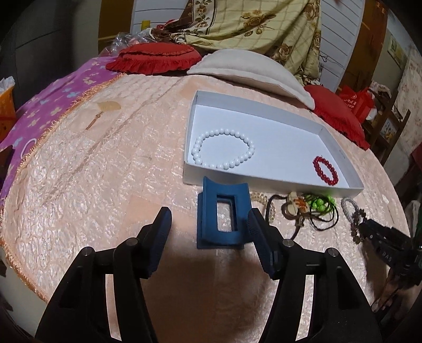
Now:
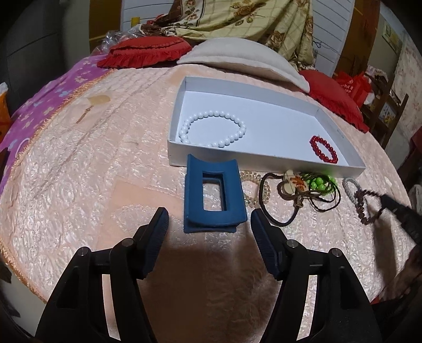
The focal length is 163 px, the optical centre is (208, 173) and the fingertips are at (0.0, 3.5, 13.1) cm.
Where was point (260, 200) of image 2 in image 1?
[267, 221]
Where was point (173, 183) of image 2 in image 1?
[187, 202]
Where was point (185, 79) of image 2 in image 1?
[196, 93]
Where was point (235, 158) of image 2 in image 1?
[247, 182]
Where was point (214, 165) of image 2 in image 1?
[227, 188]
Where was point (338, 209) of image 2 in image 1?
[335, 228]
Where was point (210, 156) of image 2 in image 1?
[224, 179]
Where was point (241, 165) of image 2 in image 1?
[251, 187]
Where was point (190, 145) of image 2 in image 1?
[205, 167]
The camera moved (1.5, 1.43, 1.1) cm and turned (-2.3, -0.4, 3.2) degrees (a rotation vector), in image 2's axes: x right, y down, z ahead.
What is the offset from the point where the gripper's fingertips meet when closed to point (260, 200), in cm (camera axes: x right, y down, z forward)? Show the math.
In image 1: (267, 221)
Lens distortion: too large to triangulate
Depth ≈ 15.2 cm
Right of the camera ≈ 5.1 cm
Down from the camera ≈ 2.7 cm
From the fingertips = (right, down, depth) − fingertips = (5.1, 2.7, 15.2) − (0.0, 3.5, 13.1) = (5.1, -0.8, 2.1) cm
Is that point where the fingertips would close? no
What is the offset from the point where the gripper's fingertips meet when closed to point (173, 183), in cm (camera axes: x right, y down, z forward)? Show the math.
In image 1: (187, 202)
Lens distortion: small
Corrected for the turn = (187, 202) rotated by (2.3, 0.4, -3.2) degrees = (190, 196)
Disparity in x = 190 − 173 = 17 px
Pixels from centre = 190 − 208 = -18 px
Depth = (focal length × move right − pixels from centre × move ahead) ÷ disparity = (163 × 1.5 − (-18) × 1.1) ÷ 17 = (244.5 − (-19.8)) ÷ 17 = 264.3 ÷ 17 = 15.5 cm
Right of the camera = (x − centre x) × depth ÷ focal length = (173 − 208) × 15.5 ÷ 163 = -3.3 cm
Down from the camera = (y − centre y) × depth ÷ focal length = (183 − 173) × 15.5 ÷ 163 = 1.0 cm
From the fingertips = (right, down, depth) − fingertips = (-3.3, 1.0, 15.5) − (0.0, 3.5, 13.1) = (-3.3, -2.5, 2.4) cm
Is that point where the fingertips would close? no
